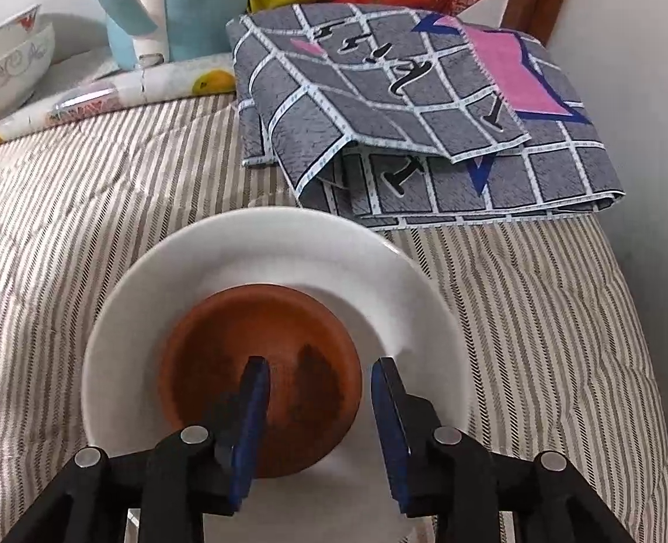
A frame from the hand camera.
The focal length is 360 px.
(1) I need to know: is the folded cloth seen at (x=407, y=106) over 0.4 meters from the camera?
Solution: No
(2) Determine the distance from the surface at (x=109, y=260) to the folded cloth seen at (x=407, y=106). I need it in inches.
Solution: My estimate is 7.9 inches.
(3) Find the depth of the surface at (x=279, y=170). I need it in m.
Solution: Roughly 0.219 meters.
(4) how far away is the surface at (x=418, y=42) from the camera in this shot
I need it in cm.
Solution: Roughly 21.5 centimeters from the viewpoint.
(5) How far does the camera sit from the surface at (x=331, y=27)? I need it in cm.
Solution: About 21.0 centimeters.
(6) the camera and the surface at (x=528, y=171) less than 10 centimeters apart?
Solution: No
